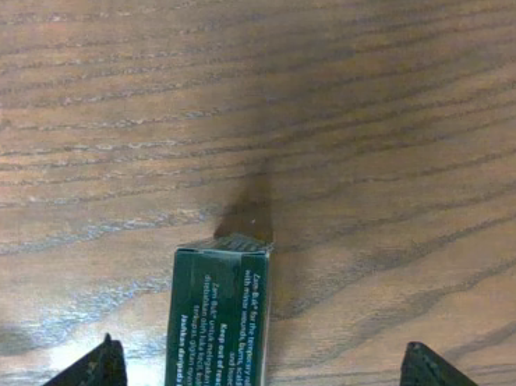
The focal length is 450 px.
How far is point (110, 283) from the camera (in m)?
0.175
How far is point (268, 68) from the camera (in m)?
0.179
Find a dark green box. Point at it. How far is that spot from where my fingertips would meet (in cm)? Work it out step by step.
Where the fingertips would meet: pixel (261, 378), depth ~ 9.5 cm
Dark green box: pixel (218, 323), depth ~ 11.1 cm
Forward = object depth - fingertip depth = 11.1 - 9.5 = 1.6 cm
Right of the fingertips ~ -1.1 cm
Down from the fingertips ~ -0.8 cm
Straight-line distance = sqrt(forward**2 + right**2 + down**2) = sqrt(1.6**2 + (-1.1)**2 + (-0.8)**2) = 2.1 cm
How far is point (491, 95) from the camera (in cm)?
18.1
